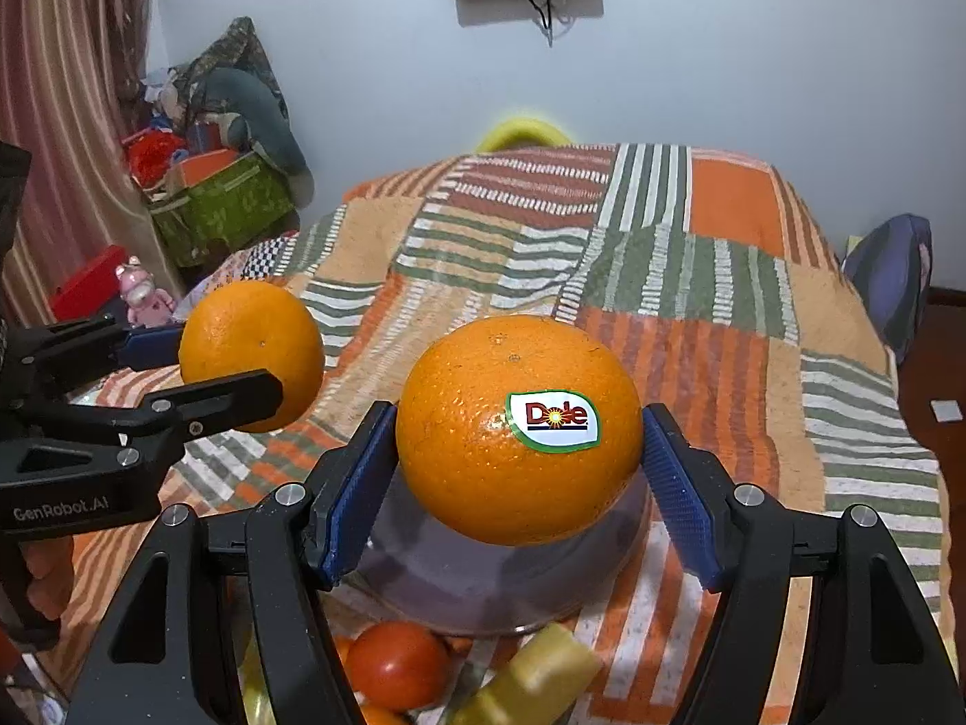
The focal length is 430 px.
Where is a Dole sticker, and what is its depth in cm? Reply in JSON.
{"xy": [519, 428], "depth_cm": 8.8}
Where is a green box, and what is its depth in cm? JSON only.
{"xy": [219, 209], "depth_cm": 117.2}
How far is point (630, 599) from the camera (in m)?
0.175
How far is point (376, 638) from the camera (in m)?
0.146
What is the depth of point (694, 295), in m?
0.350
